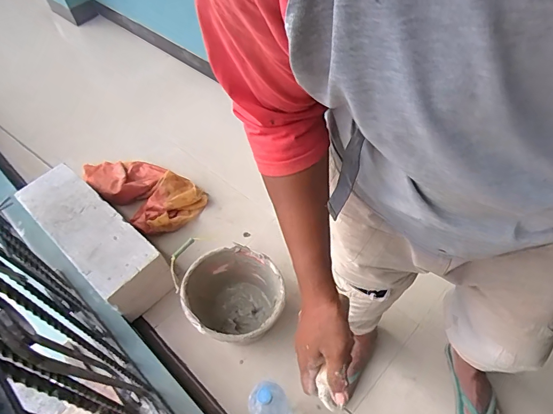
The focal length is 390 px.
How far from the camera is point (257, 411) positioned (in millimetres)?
854

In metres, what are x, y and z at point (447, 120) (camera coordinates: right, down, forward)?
(0.107, -0.054, 0.247)

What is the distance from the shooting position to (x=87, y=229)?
126.1 cm

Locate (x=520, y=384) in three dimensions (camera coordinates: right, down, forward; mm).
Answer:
(661, 481, 1071)

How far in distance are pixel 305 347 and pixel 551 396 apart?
0.95m

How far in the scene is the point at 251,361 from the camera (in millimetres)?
1171

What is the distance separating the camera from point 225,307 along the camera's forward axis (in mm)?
1252

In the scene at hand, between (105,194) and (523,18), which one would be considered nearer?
(523,18)

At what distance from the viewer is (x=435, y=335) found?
45.41 inches

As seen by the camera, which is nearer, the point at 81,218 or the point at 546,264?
the point at 546,264

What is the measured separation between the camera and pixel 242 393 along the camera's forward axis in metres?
1.10

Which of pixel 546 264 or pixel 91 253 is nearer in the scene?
pixel 546 264

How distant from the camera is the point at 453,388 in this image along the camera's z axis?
3.561 ft

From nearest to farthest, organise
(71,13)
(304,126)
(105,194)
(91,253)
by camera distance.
(304,126)
(91,253)
(105,194)
(71,13)

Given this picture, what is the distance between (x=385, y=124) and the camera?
0.27m

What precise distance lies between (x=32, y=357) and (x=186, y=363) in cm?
79.5

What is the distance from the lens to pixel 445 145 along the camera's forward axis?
0.26m

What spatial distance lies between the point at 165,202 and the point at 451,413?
3.775ft

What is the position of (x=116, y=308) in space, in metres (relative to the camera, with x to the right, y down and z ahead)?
(-0.478, 0.303, 1.177)

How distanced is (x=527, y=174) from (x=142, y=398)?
0.95m

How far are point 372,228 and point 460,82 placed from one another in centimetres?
35.8

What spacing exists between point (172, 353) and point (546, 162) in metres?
1.16

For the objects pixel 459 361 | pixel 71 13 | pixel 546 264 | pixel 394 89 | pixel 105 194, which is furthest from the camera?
pixel 71 13
